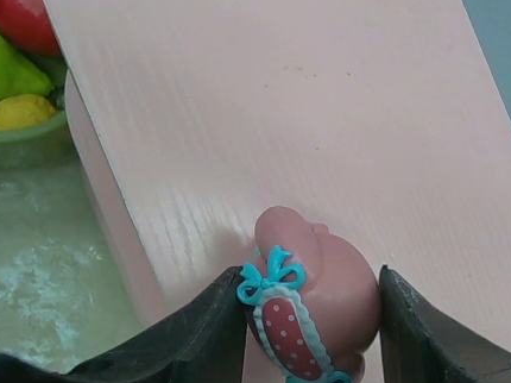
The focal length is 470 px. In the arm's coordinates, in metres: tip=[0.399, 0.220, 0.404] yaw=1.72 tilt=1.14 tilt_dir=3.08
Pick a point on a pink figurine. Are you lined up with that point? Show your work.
Pink figurine: pixel (309, 287)
Where the gripper would land, going straight down: (312, 270)
Offset right in the image ≈ -0.011 m
Offset up in the image ≈ -0.006 m
Image right, in the arm's axes = (cos(yaw), sin(yaw)) = (cos(1.72), sin(1.72)) = (-0.149, 0.989)
Image up, in the arm's axes = (-sin(yaw), cos(yaw)) = (-0.989, -0.149)
Move = offset right × image right + offset up × image up = -0.011 × (-0.149, 0.989) + (-0.006) × (-0.989, -0.149) = (0.008, -0.010) m
New position = tip + move = (0.399, 0.220) + (0.008, -0.010) = (0.407, 0.210) m
Distance to move = √(0.008² + (-0.010)²) = 0.013 m
Lined up (within 0.02 m)? 0.013 < 0.02, so yes
